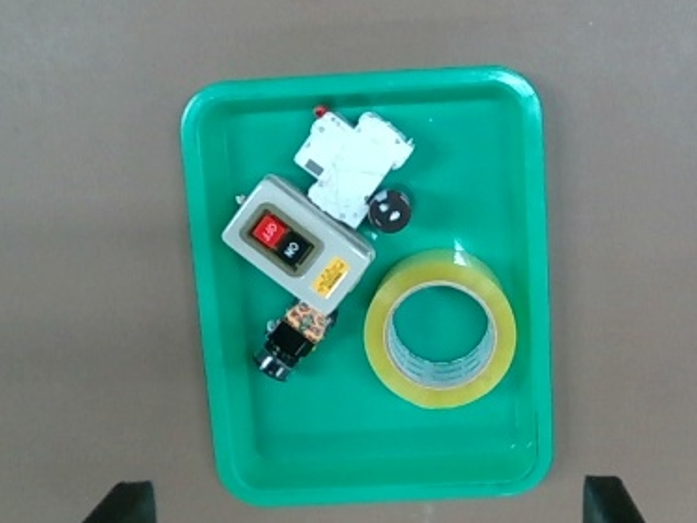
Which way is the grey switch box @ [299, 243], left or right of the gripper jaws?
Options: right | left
left
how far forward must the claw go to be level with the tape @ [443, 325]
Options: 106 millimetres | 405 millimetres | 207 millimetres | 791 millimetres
405 millimetres
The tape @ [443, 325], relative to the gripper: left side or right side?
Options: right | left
right
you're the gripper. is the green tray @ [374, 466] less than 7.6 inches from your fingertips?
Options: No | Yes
No
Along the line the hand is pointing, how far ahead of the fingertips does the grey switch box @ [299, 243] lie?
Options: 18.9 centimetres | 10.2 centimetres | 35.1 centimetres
35.1 centimetres
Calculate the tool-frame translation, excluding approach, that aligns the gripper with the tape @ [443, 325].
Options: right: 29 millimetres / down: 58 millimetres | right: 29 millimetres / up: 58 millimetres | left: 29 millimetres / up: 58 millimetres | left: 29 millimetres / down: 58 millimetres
right: 29 millimetres / down: 58 millimetres
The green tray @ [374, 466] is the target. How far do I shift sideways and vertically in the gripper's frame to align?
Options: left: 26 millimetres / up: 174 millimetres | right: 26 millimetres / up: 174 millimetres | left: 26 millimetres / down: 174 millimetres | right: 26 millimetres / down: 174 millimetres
left: 26 millimetres / down: 174 millimetres
